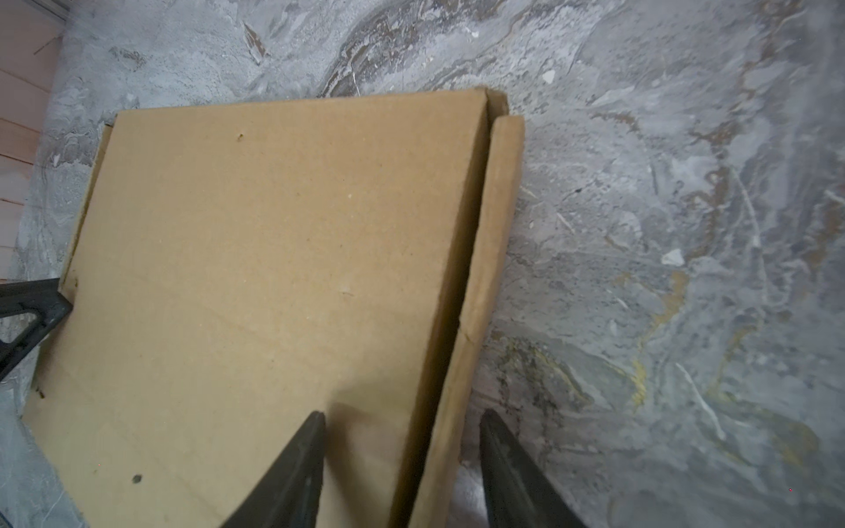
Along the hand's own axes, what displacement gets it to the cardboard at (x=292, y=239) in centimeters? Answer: 4.0 cm to the left; 4.2 cm up; 4.3 cm forward
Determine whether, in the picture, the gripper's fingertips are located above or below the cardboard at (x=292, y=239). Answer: below
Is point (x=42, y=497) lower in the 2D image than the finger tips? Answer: yes
